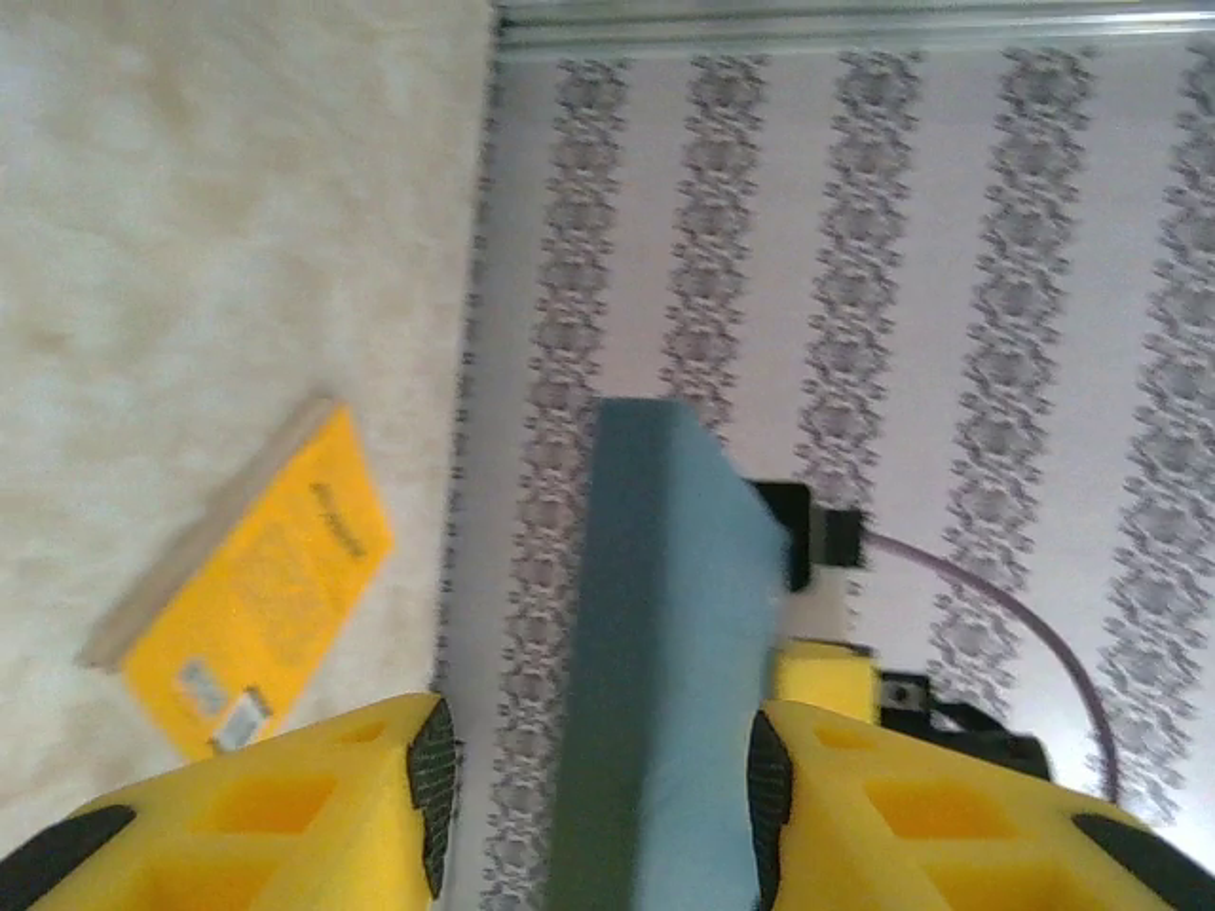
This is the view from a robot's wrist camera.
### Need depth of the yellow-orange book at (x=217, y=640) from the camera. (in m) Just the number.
0.401

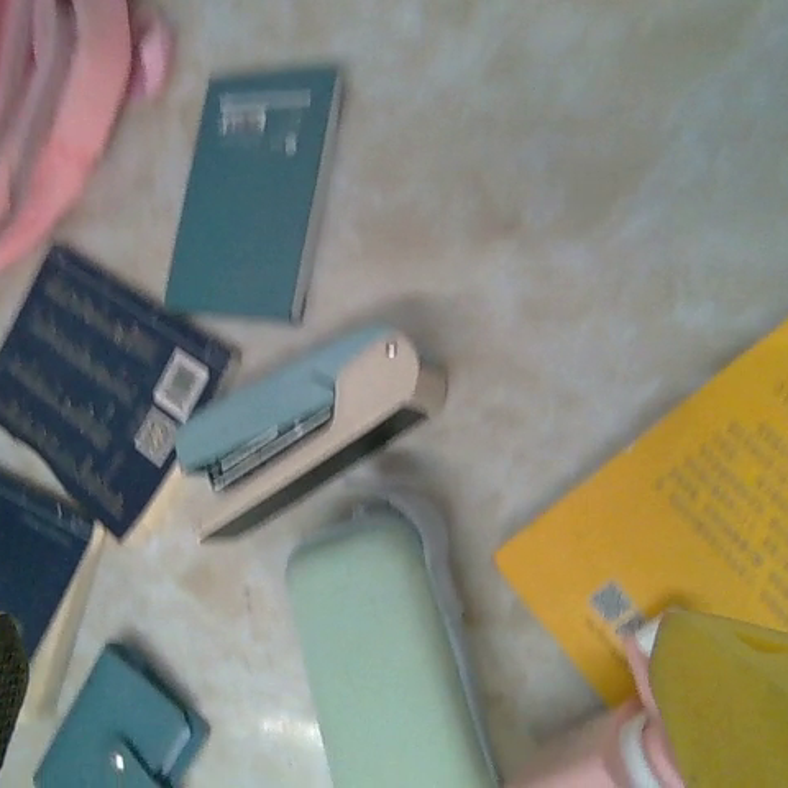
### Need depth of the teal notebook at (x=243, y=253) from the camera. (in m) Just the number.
0.378

